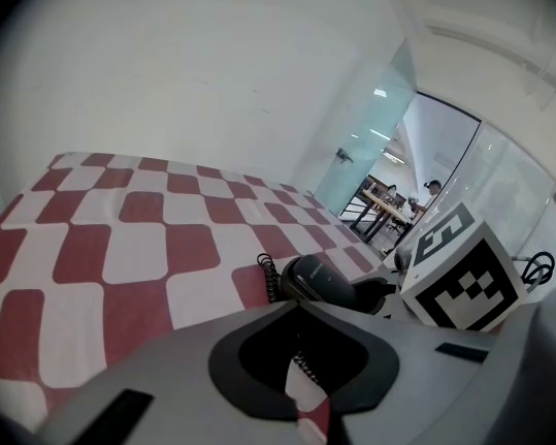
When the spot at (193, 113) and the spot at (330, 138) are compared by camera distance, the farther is the spot at (330, 138).
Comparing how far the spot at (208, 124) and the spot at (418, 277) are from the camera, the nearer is the spot at (418, 277).
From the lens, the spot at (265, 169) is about 115 cm away.
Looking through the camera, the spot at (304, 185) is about 146 cm away.
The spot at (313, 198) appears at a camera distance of 59 cm.
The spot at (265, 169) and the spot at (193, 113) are 61 cm apart.
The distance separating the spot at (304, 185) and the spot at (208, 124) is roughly 97 cm.
